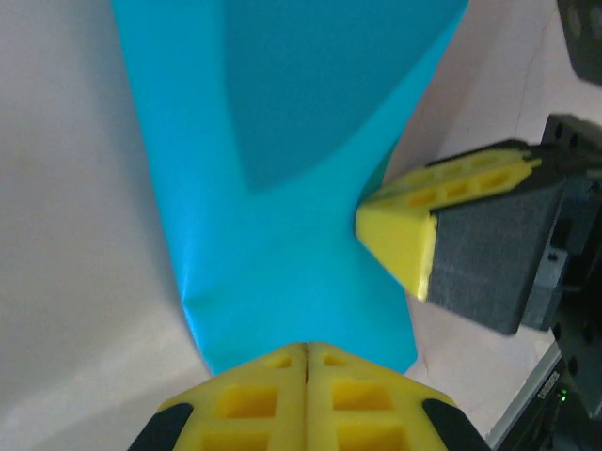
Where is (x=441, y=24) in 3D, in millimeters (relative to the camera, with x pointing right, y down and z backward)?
(64, -92, -169)

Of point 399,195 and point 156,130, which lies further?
point 399,195

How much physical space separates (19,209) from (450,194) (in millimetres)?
124

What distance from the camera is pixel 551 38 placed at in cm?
25.5

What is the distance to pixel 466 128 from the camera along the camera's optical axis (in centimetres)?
20.1

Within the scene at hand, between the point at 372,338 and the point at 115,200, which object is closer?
the point at 115,200

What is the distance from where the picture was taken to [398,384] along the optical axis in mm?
69

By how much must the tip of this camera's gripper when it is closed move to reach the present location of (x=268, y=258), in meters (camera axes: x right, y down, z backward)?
(-0.013, -0.023, -0.036)

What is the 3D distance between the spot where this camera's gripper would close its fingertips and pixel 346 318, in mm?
69

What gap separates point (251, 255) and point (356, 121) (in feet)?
0.218

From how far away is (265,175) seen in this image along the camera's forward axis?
0.124 m

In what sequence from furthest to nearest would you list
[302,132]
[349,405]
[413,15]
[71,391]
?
[413,15]
[302,132]
[71,391]
[349,405]

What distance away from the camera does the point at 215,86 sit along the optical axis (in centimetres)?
10.8

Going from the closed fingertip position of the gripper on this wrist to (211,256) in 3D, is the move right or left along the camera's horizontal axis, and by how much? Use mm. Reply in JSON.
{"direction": "left", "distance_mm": 29}

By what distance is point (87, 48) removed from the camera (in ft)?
0.287

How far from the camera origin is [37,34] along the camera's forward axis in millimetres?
81

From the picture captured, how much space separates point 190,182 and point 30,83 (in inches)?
1.68

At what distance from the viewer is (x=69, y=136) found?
0.088m

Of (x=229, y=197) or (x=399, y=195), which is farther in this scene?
(x=399, y=195)

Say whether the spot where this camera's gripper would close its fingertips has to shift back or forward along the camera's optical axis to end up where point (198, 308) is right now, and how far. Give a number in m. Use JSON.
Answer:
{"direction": "forward", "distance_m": 0.021}

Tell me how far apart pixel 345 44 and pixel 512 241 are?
89 mm

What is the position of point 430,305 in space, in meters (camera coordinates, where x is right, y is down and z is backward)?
(0.072, 0.045, -0.206)

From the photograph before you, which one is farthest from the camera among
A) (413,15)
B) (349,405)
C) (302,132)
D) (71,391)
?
(413,15)

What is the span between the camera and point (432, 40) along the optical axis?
6.54 inches

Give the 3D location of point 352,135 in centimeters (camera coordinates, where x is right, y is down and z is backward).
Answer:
(2.0, -3.5, -14.4)

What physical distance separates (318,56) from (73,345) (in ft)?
0.382

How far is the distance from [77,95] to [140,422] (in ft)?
0.305
